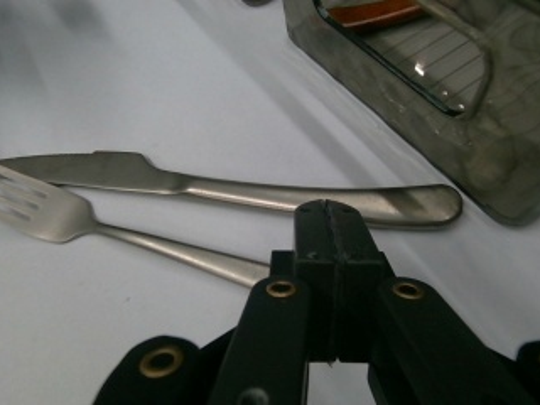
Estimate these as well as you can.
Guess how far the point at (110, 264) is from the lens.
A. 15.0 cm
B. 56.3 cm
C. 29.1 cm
A. 15.0 cm
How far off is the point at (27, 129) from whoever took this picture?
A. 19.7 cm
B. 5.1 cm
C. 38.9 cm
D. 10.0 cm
A. 19.7 cm
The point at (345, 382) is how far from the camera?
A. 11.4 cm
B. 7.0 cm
A. 11.4 cm
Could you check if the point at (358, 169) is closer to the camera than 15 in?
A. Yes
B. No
A. Yes
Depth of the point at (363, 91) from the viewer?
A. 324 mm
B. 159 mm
B. 159 mm
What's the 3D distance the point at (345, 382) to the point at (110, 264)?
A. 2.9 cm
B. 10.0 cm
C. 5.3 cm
B. 10.0 cm
